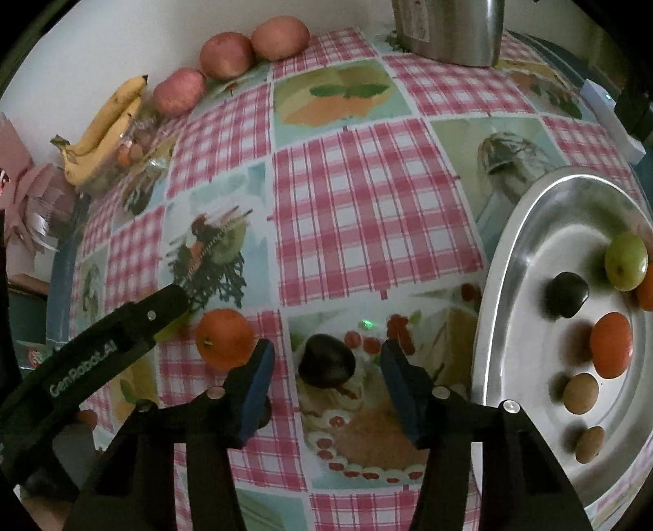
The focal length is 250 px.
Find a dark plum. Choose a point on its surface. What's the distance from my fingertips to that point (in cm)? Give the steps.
Where the fingertips would meet: pixel (327, 349), depth ≈ 12.9 cm
Dark plum: pixel (327, 360), depth ≈ 11.8 cm
Ahead = object depth − fingertip depth = 11.8 − 12.9 = -1.1 cm
Right of the fingertips ≈ 0.0 cm
Down from the fingertips ≈ 0.3 cm
Distance = √(ahead² + right² + down²) = √((-1.1)² + 0.0² + 0.3²) = 1.1 cm
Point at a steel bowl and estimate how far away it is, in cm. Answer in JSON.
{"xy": [514, 286], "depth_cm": 11.0}
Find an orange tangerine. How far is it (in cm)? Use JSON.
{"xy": [225, 338], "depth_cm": 12.8}
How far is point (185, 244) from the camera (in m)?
0.190
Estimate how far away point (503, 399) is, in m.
0.103
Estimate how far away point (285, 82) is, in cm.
20.8
